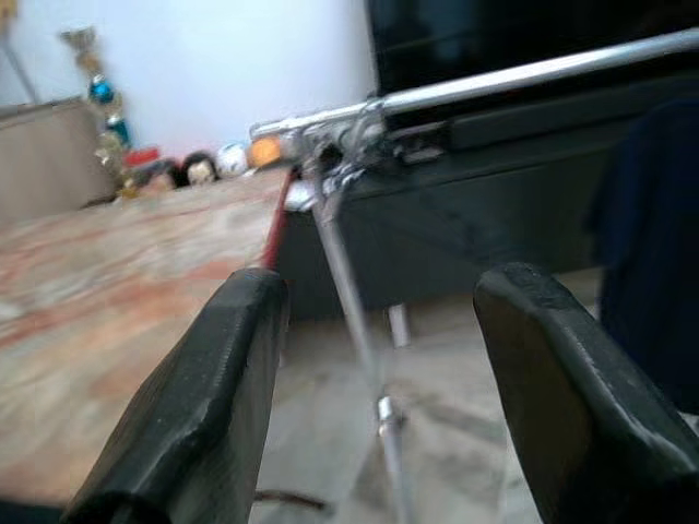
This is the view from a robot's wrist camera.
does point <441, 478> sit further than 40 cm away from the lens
Yes.
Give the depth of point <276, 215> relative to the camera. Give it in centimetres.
52.9 cm.
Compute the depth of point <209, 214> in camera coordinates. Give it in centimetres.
Somewhere near 58.1 cm.
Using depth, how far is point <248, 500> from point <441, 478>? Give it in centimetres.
Best guess: 103.8 cm.
